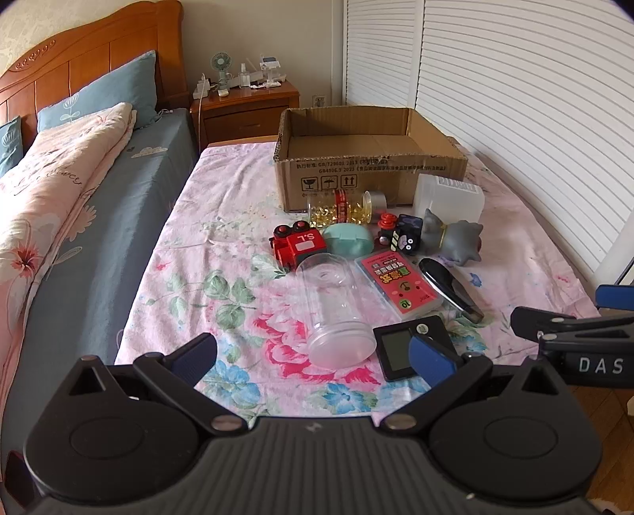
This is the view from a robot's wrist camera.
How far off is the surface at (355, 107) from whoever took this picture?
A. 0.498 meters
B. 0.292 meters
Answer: A. 0.498 meters
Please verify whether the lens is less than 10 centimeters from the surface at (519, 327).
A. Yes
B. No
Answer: B. No
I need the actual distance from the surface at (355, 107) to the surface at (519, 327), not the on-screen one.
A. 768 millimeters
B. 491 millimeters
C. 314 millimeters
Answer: B. 491 millimeters
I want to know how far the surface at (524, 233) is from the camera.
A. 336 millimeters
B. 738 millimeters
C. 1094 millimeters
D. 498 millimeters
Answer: A. 336 millimeters
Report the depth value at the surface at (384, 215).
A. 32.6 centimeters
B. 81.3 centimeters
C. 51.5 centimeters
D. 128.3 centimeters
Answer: A. 32.6 centimeters
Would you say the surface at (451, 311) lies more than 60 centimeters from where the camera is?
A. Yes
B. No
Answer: B. No
